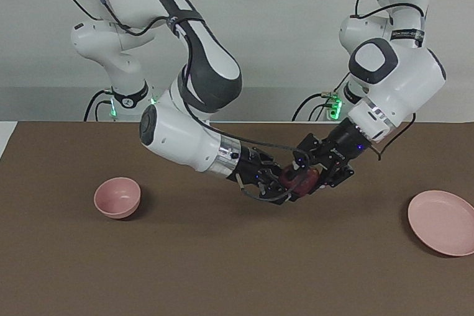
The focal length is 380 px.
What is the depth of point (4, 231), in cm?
99.2
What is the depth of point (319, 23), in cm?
165.6
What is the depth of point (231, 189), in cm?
108.4
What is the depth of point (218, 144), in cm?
68.6
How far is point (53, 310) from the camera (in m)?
0.872
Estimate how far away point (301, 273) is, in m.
0.934
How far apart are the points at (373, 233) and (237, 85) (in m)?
0.577
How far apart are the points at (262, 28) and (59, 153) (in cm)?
102.5
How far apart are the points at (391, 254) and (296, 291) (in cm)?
26.7
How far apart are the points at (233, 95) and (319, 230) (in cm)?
49.4
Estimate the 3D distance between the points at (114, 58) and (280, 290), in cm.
83.5
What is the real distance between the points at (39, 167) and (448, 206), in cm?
116.9
